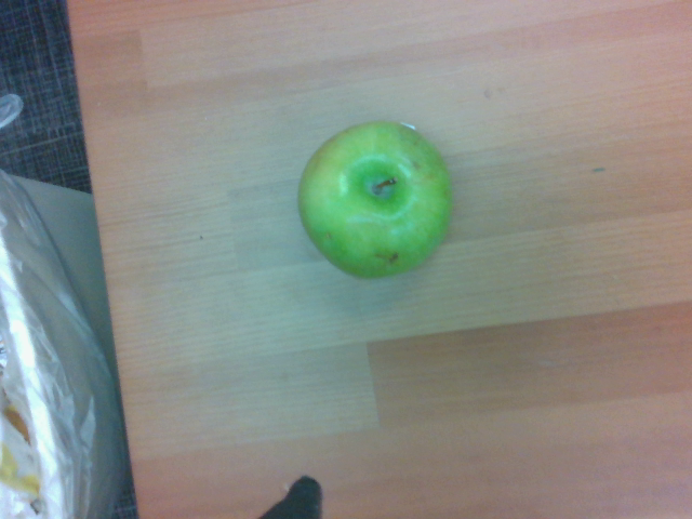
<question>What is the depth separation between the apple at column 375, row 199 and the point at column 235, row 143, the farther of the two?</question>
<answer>2.0 in.</answer>
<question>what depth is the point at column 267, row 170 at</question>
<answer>12.5 in.</answer>
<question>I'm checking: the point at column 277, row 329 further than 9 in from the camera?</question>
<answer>Yes.</answer>
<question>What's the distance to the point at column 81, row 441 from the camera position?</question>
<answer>17.3 in.</answer>
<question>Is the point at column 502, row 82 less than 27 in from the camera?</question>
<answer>Yes.</answer>
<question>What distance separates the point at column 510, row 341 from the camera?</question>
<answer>12.3 in.</answer>
